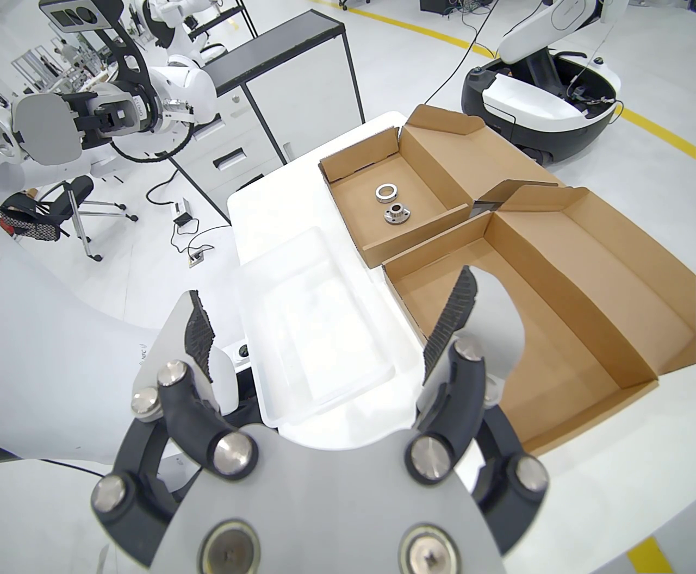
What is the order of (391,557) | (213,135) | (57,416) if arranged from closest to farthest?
(391,557) < (57,416) < (213,135)

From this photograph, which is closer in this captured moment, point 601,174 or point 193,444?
point 193,444

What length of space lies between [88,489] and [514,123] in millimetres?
2943

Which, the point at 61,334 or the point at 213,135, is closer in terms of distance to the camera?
the point at 61,334

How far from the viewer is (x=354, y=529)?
1.83 inches

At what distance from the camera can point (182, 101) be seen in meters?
0.32

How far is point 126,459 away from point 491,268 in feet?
1.70

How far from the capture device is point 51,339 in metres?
0.29

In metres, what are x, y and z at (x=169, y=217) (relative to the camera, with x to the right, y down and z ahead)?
(-1.463, -0.519, 2.252)

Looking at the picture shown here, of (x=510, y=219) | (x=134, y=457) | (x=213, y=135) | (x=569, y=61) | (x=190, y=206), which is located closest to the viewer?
(x=134, y=457)

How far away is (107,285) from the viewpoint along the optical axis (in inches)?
79.82

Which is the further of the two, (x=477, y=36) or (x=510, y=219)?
(x=477, y=36)

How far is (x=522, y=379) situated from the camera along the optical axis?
36.3 cm

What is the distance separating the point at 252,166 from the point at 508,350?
1182 millimetres

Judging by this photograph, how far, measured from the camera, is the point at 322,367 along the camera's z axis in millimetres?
461

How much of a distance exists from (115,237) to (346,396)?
2.88 meters

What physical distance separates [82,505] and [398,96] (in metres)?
3.41

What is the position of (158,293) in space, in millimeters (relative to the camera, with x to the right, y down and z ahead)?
(-1247, 119, 1799)

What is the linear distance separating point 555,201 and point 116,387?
81.4 cm

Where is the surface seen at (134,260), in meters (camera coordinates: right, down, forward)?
(-1.649, -0.130, 2.086)

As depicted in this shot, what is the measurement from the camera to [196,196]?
7.455 feet

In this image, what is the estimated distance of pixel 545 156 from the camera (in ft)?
4.32

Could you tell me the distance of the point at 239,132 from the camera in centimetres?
95.1
